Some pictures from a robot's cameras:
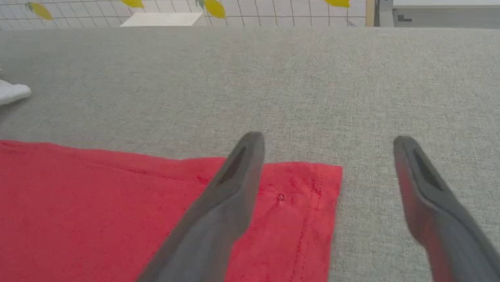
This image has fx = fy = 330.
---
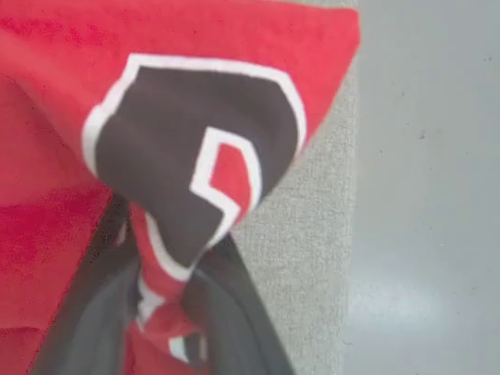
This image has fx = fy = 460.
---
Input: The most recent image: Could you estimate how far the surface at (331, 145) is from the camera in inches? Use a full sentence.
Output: The surface at (331, 145) is at a depth of 10.0 inches.
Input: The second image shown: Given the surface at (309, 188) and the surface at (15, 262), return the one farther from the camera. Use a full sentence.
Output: Comparing the surface at (15, 262) and the surface at (309, 188), the more distant object is the surface at (309, 188).
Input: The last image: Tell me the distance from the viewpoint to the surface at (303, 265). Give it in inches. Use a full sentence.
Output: From the lens, the surface at (303, 265) is about 9.4 inches away.
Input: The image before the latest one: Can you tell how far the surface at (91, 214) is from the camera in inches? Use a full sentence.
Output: From where the picture was taken, the surface at (91, 214) is about 8.6 inches away.
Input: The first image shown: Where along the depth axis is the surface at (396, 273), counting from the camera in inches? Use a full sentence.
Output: Looking through the camera, the surface at (396, 273) is about 6.1 inches away.
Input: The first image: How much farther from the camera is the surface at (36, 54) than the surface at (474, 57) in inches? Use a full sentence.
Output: The extra depth of the surface at (36, 54) over the surface at (474, 57) is 5.7 inches.
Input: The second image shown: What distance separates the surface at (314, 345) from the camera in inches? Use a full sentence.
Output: The surface at (314, 345) appears at a camera distance of 9.3 inches.
